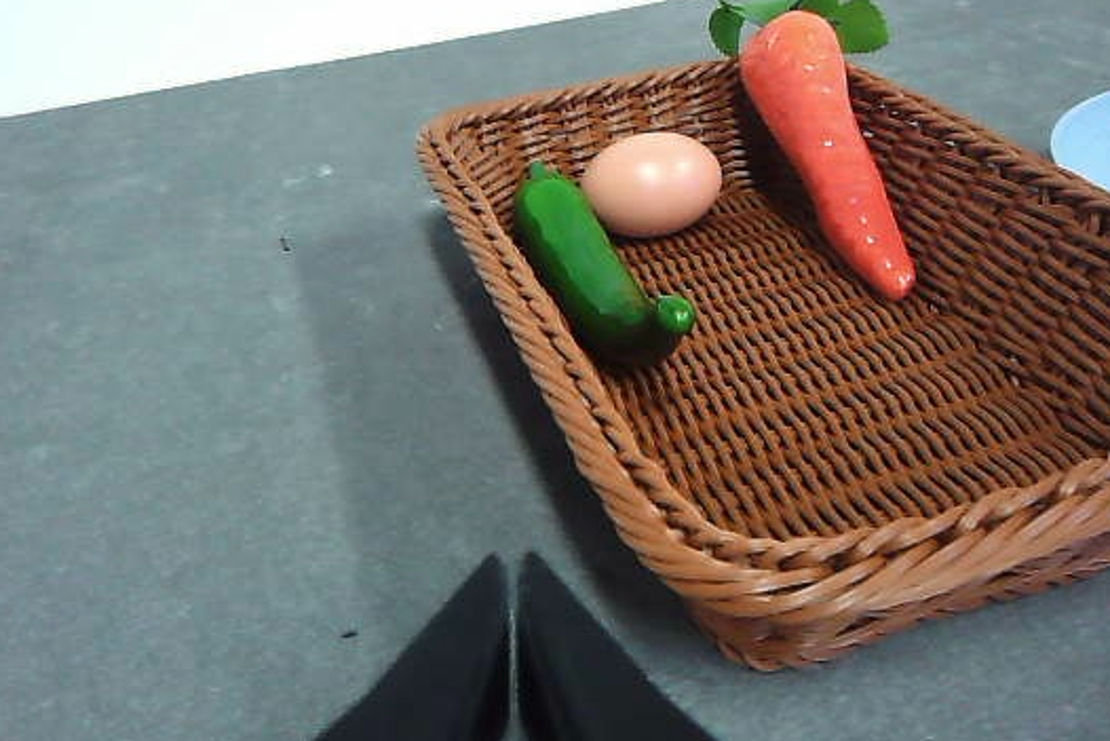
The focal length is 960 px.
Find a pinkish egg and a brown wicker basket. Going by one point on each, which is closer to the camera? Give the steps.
Pinkish egg: pixel (651, 182), depth ≈ 39.0 cm
Brown wicker basket: pixel (921, 478), depth ≈ 28.3 cm
Comparison: 28.3 < 39.0
Closer to the camera: brown wicker basket
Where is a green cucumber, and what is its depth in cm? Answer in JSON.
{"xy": [594, 264], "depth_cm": 35.0}
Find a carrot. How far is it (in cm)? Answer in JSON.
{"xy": [830, 138], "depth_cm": 37.9}
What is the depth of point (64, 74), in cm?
67.0
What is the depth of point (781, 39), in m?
0.401
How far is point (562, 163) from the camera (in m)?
0.435
